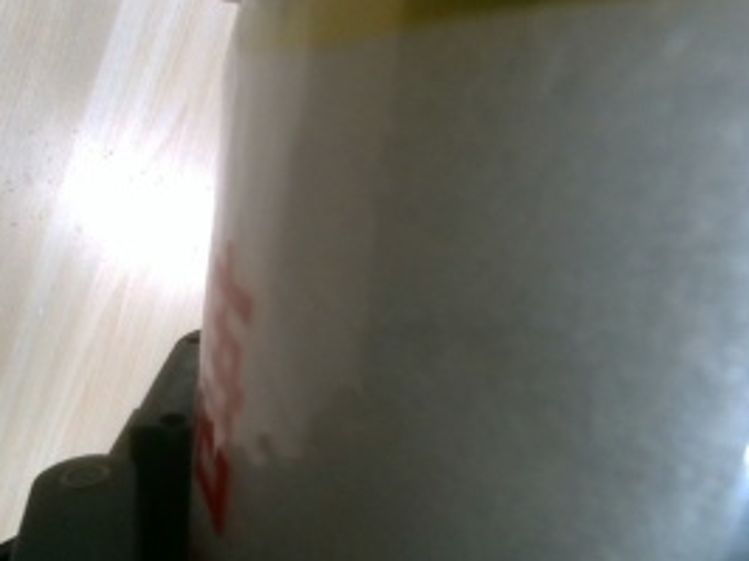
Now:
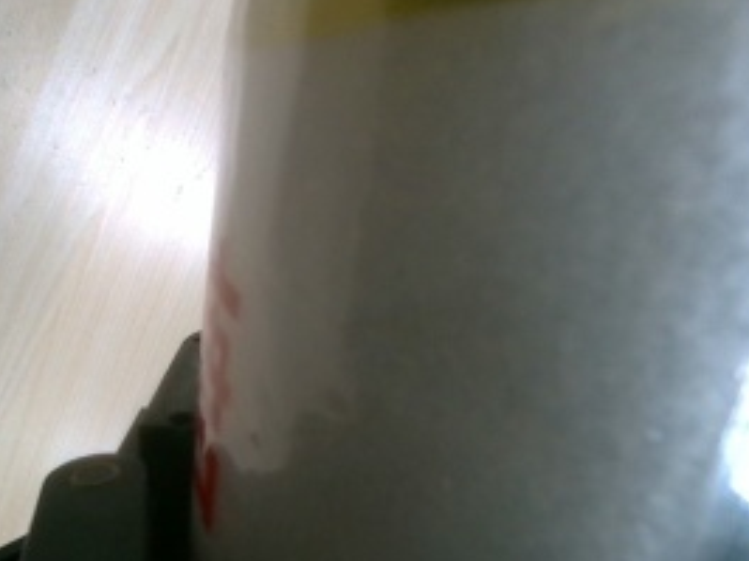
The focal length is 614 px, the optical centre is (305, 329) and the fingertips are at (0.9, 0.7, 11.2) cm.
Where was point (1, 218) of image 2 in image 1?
[31, 307]
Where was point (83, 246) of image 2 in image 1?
[108, 320]
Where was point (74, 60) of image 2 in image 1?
[92, 146]
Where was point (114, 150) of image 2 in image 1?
[132, 223]
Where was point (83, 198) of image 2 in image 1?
[106, 274]
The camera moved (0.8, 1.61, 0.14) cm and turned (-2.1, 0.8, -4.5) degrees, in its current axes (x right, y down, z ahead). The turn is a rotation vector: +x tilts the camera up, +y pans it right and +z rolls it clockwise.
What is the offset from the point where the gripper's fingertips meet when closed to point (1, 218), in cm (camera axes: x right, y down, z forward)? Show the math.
Same point in image 1: (31, 307)
Lens distortion: small
With the camera's turn undone = (31, 307) rotated by (2.1, -0.8, 4.5) degrees = (23, 262)
Disparity in y = 262 − 218 = 44 px
Pixels from centre = 262 − 329 = -67 px
Depth = (focal length × move down − pixels from centre × move ahead) ÷ disparity = (614 × 1.61 − (-67) × 0.14) ÷ 44 = (988.54 − (-9.38)) ÷ 44 = 997.92 ÷ 44 = 22.7 cm
Right of the camera = (x − centre x) × depth ÷ focal length = (1 − 305) × 22.7 ÷ 614 = -11.2 cm
Down from the camera = (y − centre y) × depth ÷ focal length = (218 − 329) × 22.7 ÷ 614 = -4.1 cm
From the fingertips = (right, down, depth) − fingertips = (-11.2, -4.1, 22.7) − (0.9, 0.7, 11.2) = (-12.1, -4.8, 11.5) cm
Between the fingers? no
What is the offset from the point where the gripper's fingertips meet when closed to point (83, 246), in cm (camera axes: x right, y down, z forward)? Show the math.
Same point in image 1: (108, 320)
Lens distortion: small
With the camera's turn undone = (108, 320) rotated by (2.1, -0.8, 4.5) degrees = (100, 282)
Disparity in y = 282 − 246 = 36 px
Pixels from centre = 282 − 329 = -47 px
Depth = (focal length × move down − pixels from centre × move ahead) ÷ disparity = (614 × 1.61 − (-47) × 0.14) ÷ 36 = (988.54 − (-6.58)) ÷ 36 = 995.12 ÷ 36 = 27.6 cm
Right of the camera = (x − centre x) × depth ÷ focal length = (83 − 305) × 27.6 ÷ 614 = -10.0 cm
Down from the camera = (y − centre y) × depth ÷ focal length = (246 − 329) × 27.6 ÷ 614 = -3.7 cm
From the fingertips = (right, down, depth) − fingertips = (-10.0, -3.7, 27.6) − (0.9, 0.7, 11.2) = (-10.9, -4.4, 16.4) cm
Between the fingers? no
